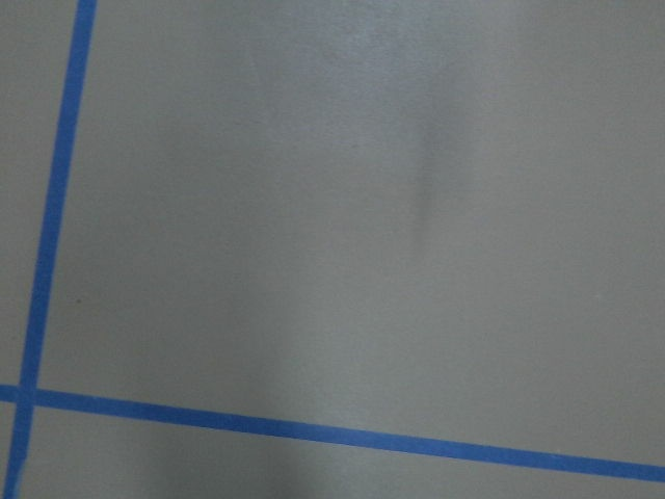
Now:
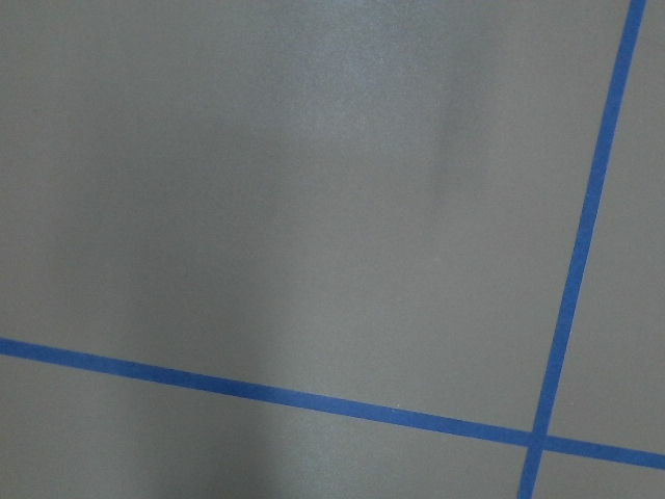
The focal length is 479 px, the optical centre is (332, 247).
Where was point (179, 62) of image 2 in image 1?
[311, 100]
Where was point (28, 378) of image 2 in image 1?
[162, 441]
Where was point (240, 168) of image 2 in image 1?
[378, 210]
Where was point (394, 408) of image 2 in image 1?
[543, 452]
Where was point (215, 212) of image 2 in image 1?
[354, 257]
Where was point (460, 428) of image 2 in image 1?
[611, 469]
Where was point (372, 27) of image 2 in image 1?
[512, 54]
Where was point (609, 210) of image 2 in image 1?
out of view
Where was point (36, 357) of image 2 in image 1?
[171, 418]
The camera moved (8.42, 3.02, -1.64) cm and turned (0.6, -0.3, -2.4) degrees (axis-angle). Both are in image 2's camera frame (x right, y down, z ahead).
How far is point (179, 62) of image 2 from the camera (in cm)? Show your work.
Match in image 1: (311, 100)
Lens distortion: small
Corrected for the turn = (311, 100) rotated by (-0.6, 0.3, 2.4) degrees = (320, 105)
Parallax in x = 320 − 179 = 141 px
Pixels from centre = 320 − 332 = -12 px
Depth = (focal length × move right − pixels from centre × move ahead) ÷ parallax = (479 × 8.42 − (-12) × (-1.64)) ÷ 141 = (4033.18 − 19.68) ÷ 141 = 4013.5 ÷ 141 = 28.5 cm
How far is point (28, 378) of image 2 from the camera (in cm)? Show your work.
Match in image 1: (162, 441)
Lens distortion: small
Corrected for the turn = (162, 441) rotated by (-0.6, 0.3, 2.4) degrees = (156, 439)
Parallax in x = 156 − 28 = 128 px
Pixels from centre = 156 − 332 = -176 px
Depth = (focal length × move right − pixels from centre × move ahead) ÷ parallax = (479 × 8.42 − (-176) × (-1.64)) ÷ 128 = (4033.18 − 288.64) ÷ 128 = 3744.54 ÷ 128 = 29.3 cm
